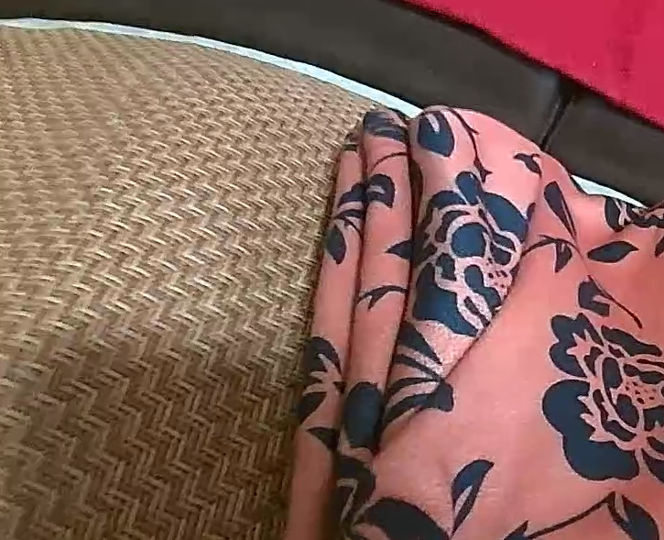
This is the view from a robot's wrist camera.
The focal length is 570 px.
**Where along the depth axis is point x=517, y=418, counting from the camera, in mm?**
127

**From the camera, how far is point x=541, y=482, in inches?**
4.6

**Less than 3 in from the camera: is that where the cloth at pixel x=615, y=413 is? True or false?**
False.

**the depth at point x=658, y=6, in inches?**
13.0

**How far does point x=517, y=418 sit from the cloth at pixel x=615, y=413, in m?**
0.033

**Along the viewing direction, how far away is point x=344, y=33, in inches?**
14.6

